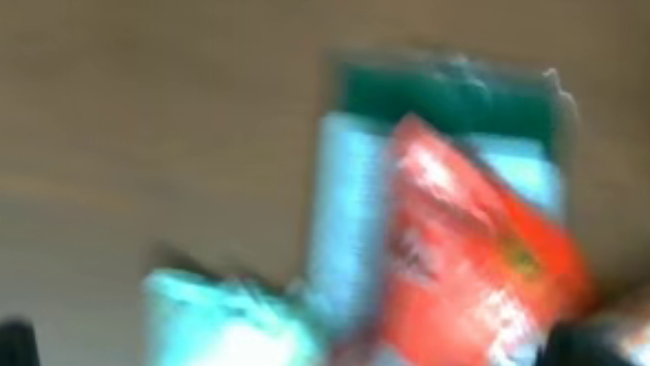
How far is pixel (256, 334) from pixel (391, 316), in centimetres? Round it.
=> 7cm
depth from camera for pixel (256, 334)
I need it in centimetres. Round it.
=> 36cm
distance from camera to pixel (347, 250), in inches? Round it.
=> 15in
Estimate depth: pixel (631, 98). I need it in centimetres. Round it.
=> 47cm
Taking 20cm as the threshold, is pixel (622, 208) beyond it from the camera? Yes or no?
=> Yes
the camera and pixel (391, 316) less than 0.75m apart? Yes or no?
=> Yes
